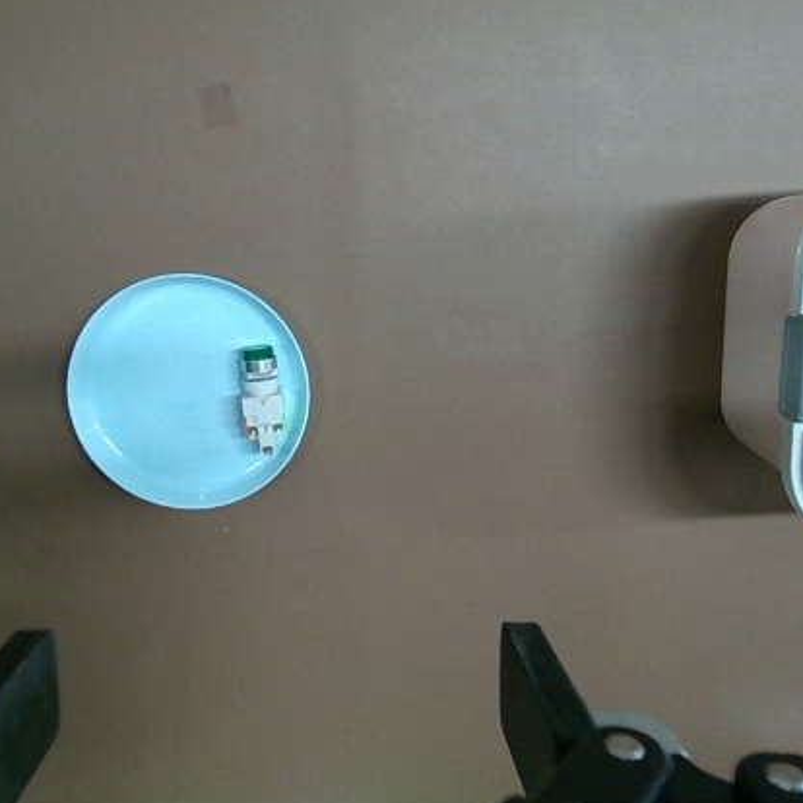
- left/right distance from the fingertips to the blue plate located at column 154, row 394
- About 5.0 inches left, I think.
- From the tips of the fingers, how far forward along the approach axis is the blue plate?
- 16.5 inches more.
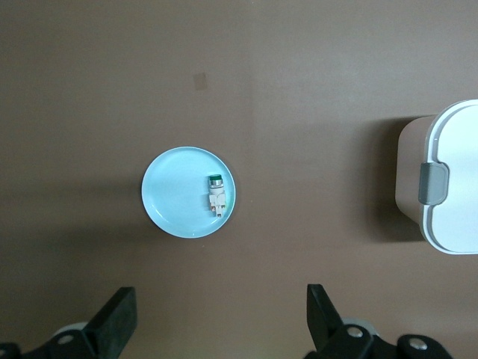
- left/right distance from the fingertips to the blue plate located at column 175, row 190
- About 4.8 inches left, I think.
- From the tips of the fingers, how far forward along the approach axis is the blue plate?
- 16.4 inches more.
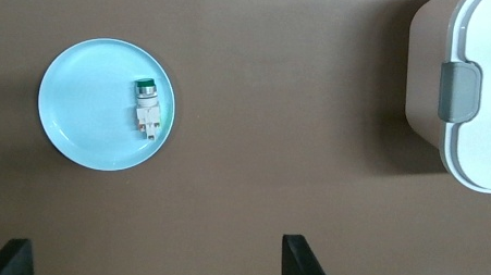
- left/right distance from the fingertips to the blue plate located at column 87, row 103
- About 5.0 inches left, I think.
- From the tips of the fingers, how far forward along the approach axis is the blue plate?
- 16.5 inches more.
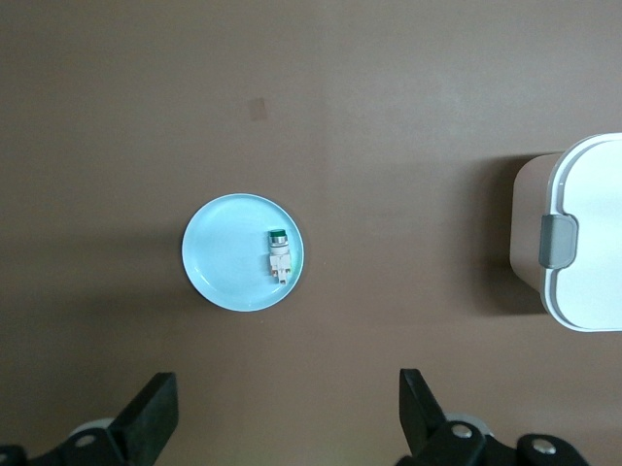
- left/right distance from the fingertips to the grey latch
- About 11.6 inches right, I think.
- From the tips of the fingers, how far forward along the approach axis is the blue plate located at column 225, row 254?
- 16.5 inches more.
